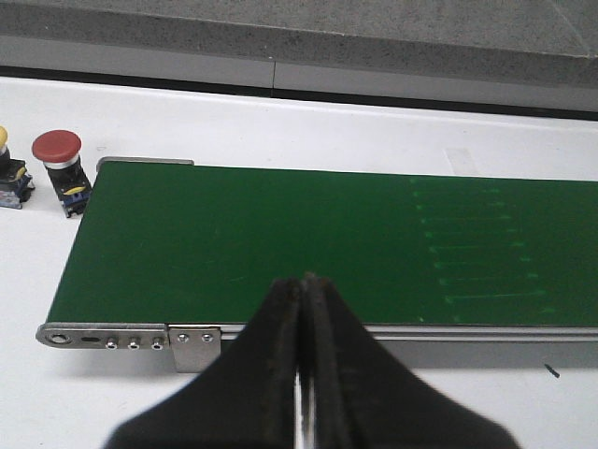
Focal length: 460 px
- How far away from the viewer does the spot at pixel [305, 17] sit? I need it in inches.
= 21.1
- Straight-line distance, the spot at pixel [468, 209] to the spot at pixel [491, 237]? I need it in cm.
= 3.2
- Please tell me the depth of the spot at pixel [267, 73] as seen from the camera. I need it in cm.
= 56.9
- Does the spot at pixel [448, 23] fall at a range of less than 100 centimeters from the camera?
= Yes
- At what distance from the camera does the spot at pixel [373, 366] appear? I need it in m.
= 0.075
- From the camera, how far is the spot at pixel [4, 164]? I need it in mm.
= 408
